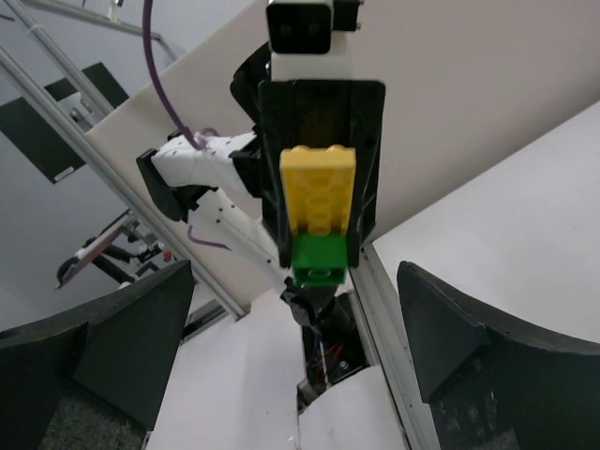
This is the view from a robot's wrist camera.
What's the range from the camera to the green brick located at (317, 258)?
Its depth is about 0.195 m.
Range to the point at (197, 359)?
Looks like 0.891 m.
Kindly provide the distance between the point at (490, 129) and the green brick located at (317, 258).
It comes to 0.773 m.
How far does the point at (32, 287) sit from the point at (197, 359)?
Somewhere around 2.138 m.
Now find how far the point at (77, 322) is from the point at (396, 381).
0.499 m or so.
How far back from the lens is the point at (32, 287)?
About 2.377 m from the camera.
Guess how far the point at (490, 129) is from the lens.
0.815 m, roughly.
